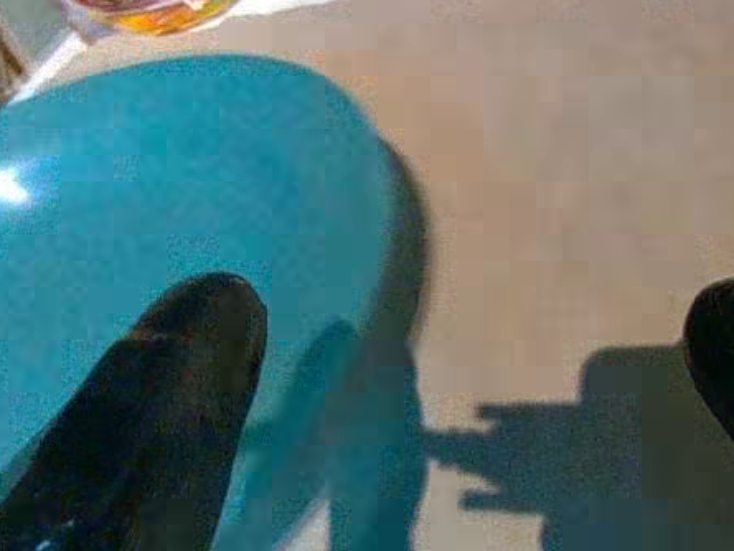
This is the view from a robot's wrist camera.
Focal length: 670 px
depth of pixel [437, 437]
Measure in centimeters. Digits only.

14.5

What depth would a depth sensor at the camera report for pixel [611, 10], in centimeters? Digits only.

24.2

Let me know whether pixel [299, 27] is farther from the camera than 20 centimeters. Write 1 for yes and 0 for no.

1

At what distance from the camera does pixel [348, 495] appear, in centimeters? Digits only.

14.3

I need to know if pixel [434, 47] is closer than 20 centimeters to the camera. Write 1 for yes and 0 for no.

0

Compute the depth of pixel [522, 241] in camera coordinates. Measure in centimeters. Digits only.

17.6

